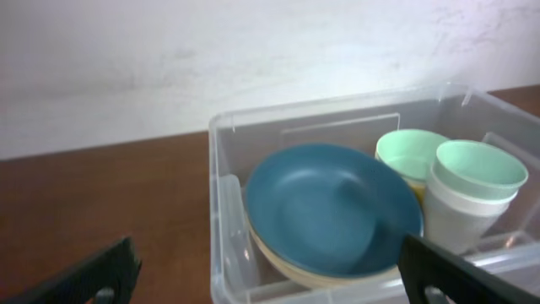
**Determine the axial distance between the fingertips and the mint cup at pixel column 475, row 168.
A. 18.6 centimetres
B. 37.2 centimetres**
A. 18.6 centimetres

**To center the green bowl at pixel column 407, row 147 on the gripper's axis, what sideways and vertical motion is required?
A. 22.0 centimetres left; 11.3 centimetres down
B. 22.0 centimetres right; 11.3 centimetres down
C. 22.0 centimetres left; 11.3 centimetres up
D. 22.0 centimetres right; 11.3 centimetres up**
B. 22.0 centimetres right; 11.3 centimetres down

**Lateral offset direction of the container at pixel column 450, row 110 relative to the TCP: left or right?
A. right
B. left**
A. right

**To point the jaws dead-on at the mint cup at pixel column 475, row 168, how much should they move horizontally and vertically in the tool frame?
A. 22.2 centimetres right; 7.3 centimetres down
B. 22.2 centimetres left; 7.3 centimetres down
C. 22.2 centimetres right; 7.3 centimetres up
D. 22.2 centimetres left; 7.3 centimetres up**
A. 22.2 centimetres right; 7.3 centimetres down

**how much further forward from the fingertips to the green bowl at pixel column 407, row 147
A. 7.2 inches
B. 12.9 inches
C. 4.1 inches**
B. 12.9 inches

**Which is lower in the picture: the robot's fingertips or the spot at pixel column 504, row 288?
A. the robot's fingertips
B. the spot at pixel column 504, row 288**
B. the spot at pixel column 504, row 288

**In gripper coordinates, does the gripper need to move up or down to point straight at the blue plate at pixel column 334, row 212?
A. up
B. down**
B. down

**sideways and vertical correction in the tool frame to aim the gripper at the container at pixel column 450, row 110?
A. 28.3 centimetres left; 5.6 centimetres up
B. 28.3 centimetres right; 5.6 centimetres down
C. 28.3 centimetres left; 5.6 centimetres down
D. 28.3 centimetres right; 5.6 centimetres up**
B. 28.3 centimetres right; 5.6 centimetres down

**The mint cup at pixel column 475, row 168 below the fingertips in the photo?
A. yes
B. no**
B. no

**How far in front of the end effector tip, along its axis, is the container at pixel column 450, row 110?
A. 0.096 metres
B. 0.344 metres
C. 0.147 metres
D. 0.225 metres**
B. 0.344 metres

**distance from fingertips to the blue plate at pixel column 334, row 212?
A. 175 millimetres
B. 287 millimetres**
B. 287 millimetres

